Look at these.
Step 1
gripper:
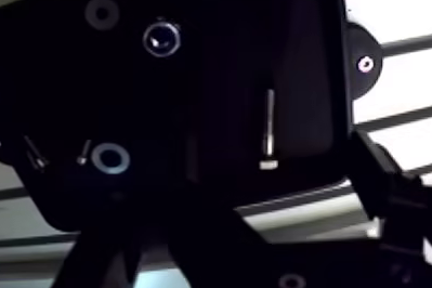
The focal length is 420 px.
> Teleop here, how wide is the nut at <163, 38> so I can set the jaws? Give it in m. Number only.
0.018
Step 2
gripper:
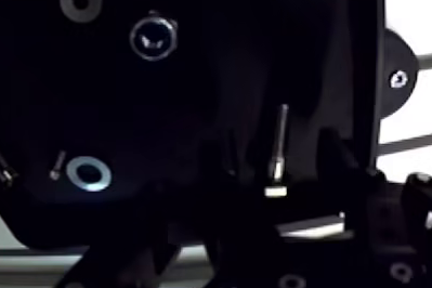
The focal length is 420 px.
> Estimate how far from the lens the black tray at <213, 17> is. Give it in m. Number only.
0.160
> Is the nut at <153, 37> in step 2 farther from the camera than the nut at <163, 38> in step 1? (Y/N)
N
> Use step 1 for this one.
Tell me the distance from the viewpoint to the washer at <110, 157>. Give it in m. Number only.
0.242
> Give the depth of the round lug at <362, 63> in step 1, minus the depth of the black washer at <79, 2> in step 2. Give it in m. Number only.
0.054
